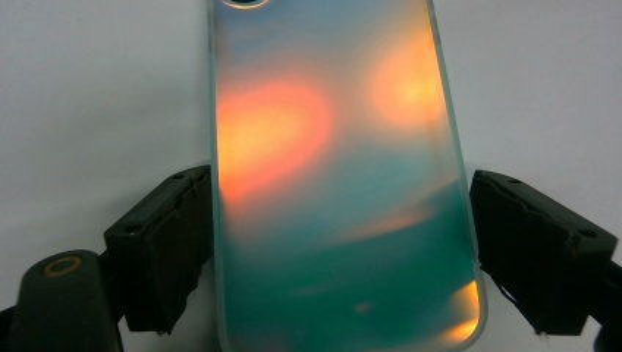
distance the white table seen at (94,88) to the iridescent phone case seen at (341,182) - 87 mm
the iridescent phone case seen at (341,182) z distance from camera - 95 mm
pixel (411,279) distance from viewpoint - 83 mm
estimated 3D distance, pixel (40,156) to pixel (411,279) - 118 mm
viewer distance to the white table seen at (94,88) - 105 mm
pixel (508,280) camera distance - 74 mm
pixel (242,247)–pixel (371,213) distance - 38 mm
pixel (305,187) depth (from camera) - 96 mm
